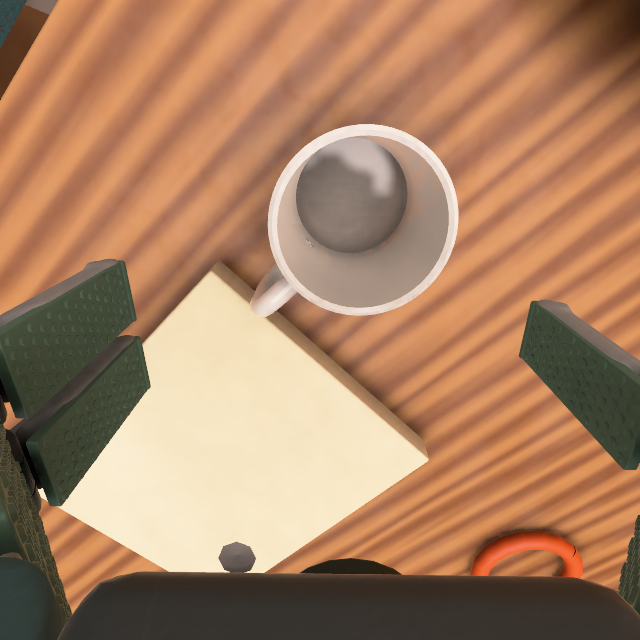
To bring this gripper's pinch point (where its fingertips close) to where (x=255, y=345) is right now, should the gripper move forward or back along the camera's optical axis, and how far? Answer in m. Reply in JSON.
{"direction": "forward", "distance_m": 0.106}

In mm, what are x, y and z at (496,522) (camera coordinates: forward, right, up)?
(384, 165, -190)

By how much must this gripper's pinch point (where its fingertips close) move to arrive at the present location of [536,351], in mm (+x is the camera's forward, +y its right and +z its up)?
(-11, 83, -9)

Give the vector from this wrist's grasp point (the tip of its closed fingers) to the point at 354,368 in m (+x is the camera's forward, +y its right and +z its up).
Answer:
(0.141, 0.022, -0.034)

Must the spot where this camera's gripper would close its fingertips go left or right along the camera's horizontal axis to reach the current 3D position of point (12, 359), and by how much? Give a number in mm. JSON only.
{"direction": "left", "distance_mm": 85}

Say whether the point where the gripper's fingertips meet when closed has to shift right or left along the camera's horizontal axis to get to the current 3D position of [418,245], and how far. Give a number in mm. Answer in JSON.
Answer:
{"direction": "right", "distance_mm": 47}

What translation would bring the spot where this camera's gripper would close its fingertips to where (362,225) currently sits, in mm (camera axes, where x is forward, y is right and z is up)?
(90, 23, 65)

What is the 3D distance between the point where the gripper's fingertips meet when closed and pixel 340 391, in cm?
13.0

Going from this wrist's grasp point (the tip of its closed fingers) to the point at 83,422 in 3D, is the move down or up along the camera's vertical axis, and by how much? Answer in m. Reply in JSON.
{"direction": "down", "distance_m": 0.031}

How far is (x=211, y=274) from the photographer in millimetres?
261

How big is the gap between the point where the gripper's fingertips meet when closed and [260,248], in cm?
12.4

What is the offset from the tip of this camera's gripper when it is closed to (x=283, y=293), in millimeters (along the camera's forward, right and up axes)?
(27, -22, 17)

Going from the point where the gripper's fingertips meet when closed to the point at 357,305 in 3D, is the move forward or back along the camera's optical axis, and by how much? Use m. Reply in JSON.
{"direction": "forward", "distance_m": 0.020}

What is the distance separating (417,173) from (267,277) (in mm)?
103

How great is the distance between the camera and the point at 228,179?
0.855 feet

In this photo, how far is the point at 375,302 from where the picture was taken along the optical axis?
0.196 meters

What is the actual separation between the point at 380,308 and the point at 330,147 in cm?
11.4

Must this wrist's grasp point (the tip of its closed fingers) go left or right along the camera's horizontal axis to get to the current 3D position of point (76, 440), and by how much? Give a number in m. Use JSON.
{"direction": "left", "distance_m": 0.085}

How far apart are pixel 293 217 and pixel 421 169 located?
0.260 feet

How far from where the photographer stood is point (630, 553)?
8.7 centimetres
